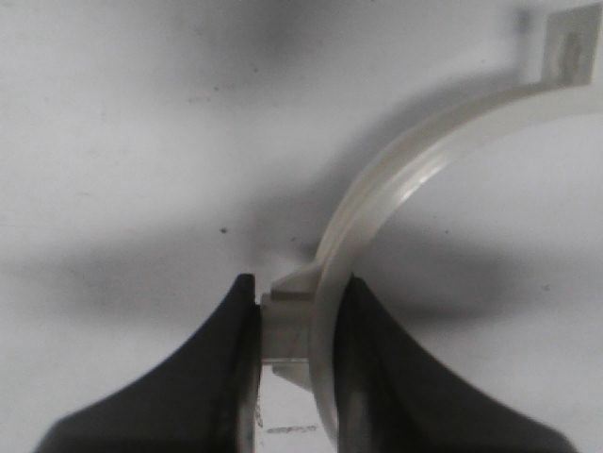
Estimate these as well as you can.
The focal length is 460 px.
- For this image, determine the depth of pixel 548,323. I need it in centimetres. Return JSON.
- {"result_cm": 15.1}
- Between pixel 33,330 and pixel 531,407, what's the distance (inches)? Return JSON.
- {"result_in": 6.4}
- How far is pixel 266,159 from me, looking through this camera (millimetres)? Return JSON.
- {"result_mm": 126}
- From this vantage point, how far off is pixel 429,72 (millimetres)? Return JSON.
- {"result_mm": 123}
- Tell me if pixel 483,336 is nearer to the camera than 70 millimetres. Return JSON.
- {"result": false}
